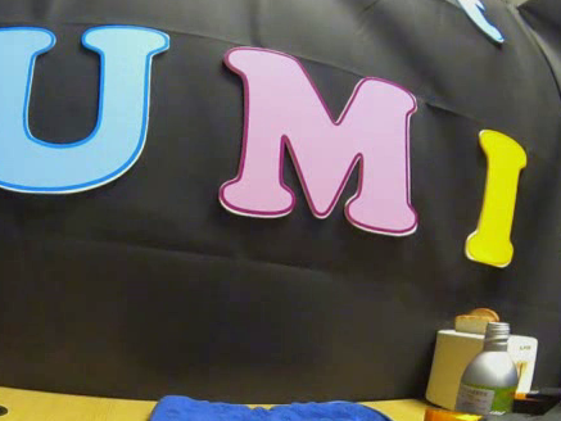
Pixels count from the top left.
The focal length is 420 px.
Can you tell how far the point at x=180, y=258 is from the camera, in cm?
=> 58.4 cm
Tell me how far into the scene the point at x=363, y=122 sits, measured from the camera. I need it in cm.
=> 71.3 cm
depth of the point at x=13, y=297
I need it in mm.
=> 489 mm
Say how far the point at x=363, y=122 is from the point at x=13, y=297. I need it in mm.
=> 662 mm
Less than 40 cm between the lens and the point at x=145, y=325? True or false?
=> false
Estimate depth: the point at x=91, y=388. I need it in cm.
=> 53.2 cm
